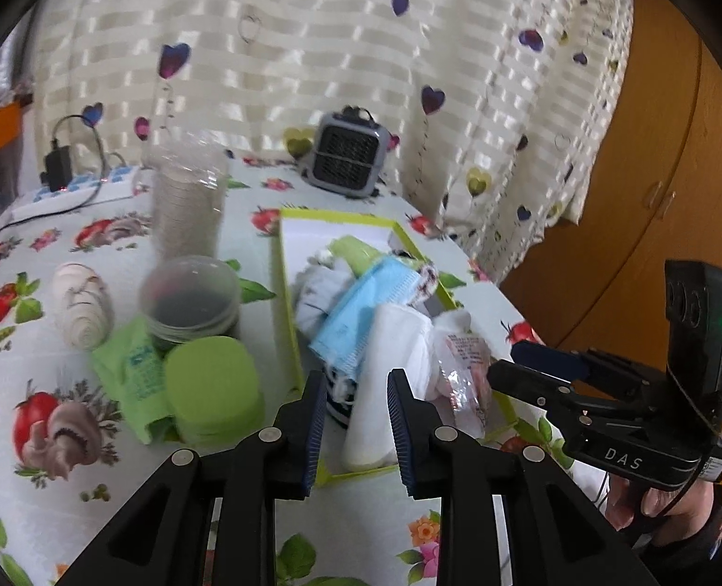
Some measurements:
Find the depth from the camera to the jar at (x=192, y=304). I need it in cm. 15 centimeters
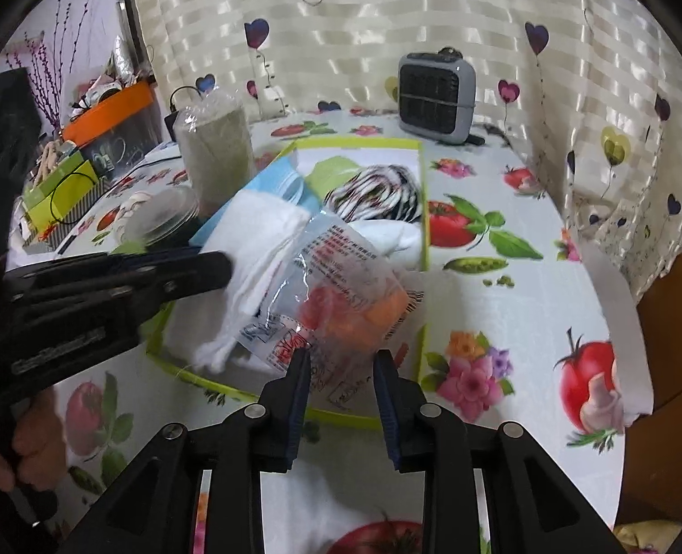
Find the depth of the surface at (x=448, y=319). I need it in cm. 17 centimeters
